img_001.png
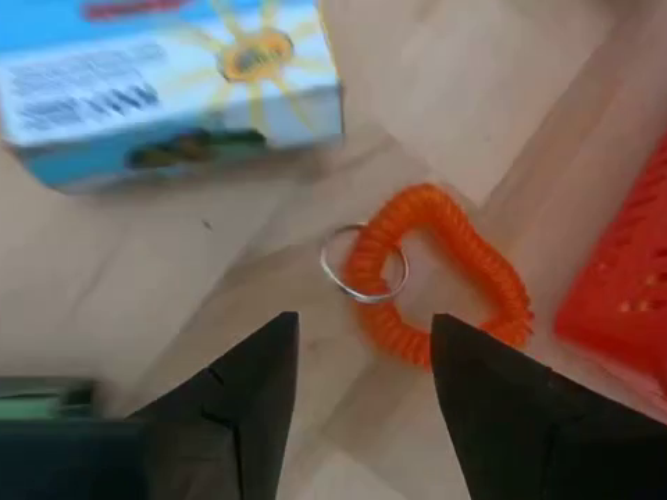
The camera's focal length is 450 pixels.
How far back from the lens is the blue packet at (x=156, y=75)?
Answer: approx. 97 millimetres
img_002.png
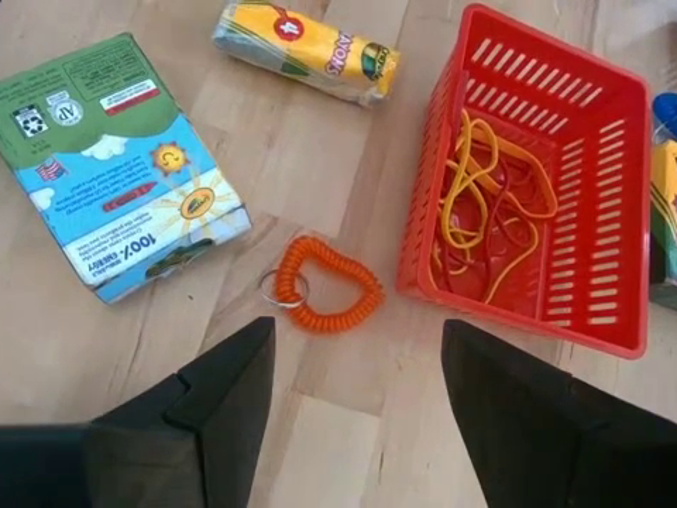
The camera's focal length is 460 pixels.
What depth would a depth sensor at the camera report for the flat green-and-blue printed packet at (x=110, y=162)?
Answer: approx. 189 millimetres
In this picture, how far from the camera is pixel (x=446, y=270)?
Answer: approx. 244 millimetres
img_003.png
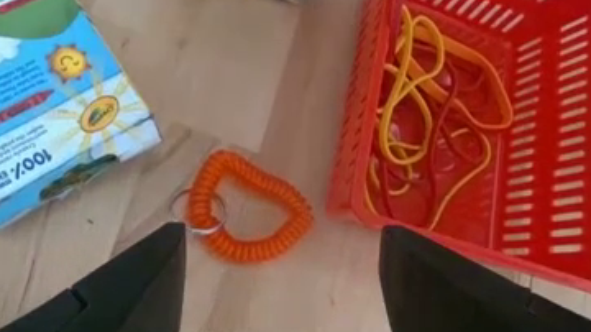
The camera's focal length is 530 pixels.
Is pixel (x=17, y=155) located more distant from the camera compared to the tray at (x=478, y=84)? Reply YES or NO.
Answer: NO
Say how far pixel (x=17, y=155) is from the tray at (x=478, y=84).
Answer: approx. 224 millimetres
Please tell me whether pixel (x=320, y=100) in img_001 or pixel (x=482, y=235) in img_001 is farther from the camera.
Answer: pixel (x=482, y=235) in img_001
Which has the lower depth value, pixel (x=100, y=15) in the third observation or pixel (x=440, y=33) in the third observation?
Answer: pixel (x=100, y=15) in the third observation
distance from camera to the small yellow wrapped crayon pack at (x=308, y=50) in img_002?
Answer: approx. 233 millimetres
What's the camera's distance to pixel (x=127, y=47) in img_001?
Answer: approx. 96 millimetres
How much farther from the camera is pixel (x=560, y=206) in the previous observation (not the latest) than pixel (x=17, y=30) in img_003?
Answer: 85 millimetres
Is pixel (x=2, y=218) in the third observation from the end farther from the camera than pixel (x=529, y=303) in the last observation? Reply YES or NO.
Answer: YES
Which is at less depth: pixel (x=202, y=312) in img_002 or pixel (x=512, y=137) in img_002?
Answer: pixel (x=202, y=312) in img_002
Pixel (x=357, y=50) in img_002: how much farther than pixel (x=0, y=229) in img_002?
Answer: approx. 42 millimetres
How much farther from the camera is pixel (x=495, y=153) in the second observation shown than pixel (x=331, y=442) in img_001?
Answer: 141 millimetres
